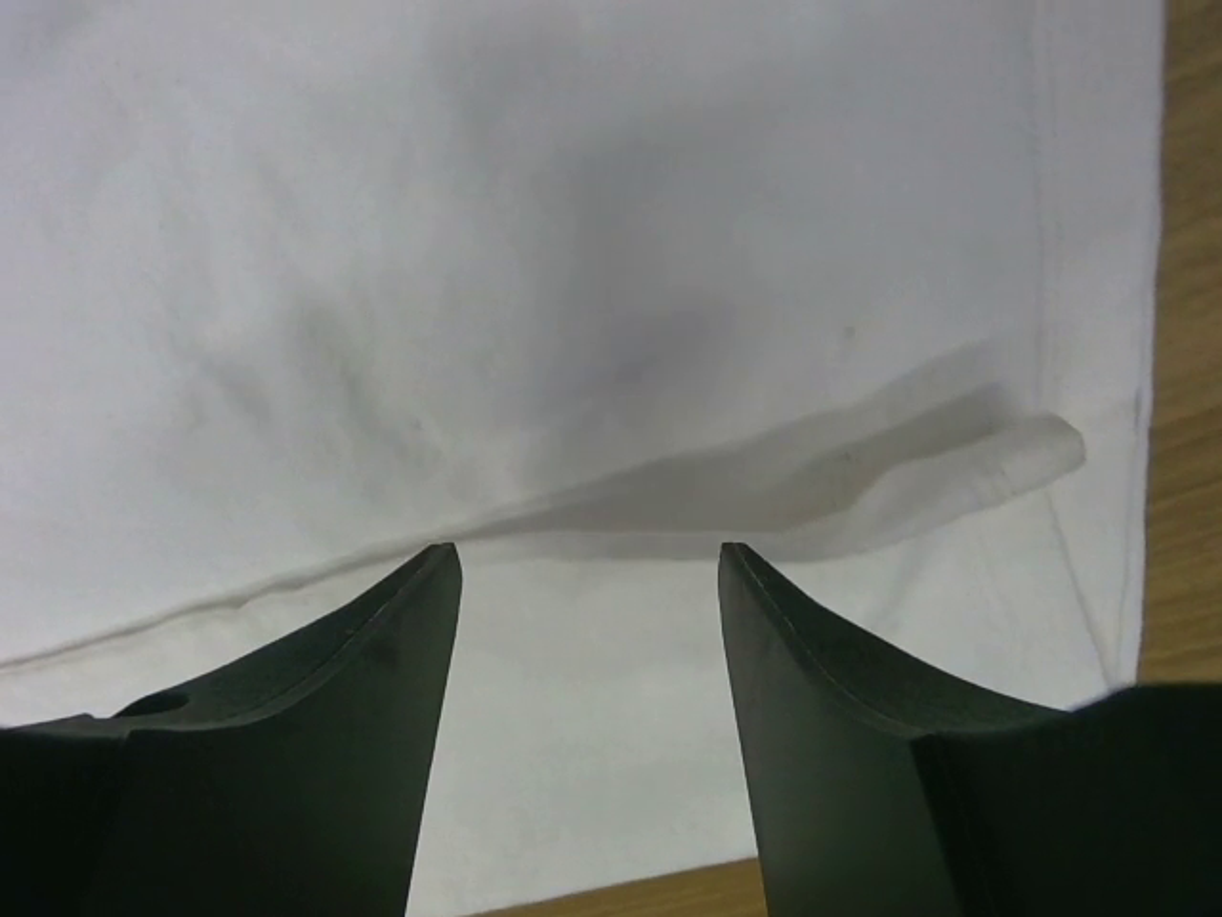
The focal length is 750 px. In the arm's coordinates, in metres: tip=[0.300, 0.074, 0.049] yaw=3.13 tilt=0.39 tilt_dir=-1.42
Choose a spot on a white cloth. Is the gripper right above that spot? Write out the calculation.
White cloth: at (587, 291)
Where the gripper would land: (600, 474)
Error right in the picture: about -0.002 m
Error up in the picture: about 0.044 m
Picture right, in the arm's axes = (cos(yaw), sin(yaw)) = (cos(3.13), sin(3.13)) = (-1.000, 0.012)
Picture up, in the arm's axes = (-sin(yaw), cos(yaw)) = (-0.012, -1.000)
Move = error right * picture right + error up * picture up = -0.002 * (-1.000, 0.012) + 0.044 * (-0.012, -1.000) = (0.001, -0.044) m
New position = tip + move = (0.300, 0.074) + (0.001, -0.044) = (0.301, 0.030) m
Length of the move = sqrt(0.001^2 + (-0.044)^2) = 0.044 m
Lined up (within 0.02 m)? 0.044 >= 0.02, so no
